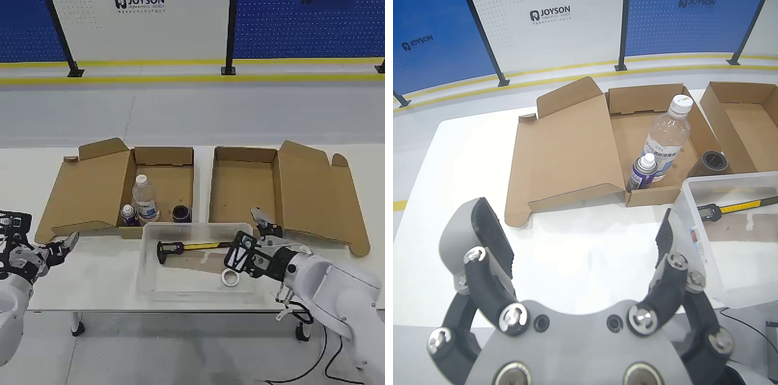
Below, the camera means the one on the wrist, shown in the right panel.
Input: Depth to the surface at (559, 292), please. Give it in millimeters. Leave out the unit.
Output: 311
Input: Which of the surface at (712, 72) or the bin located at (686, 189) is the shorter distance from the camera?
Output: bin located at (686, 189)
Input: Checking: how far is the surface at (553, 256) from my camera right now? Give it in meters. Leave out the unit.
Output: 0.342
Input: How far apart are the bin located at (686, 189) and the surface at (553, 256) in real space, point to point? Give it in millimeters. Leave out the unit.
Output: 271
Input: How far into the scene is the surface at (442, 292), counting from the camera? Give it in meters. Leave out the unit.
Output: 0.316
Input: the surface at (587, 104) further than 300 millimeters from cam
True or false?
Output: true
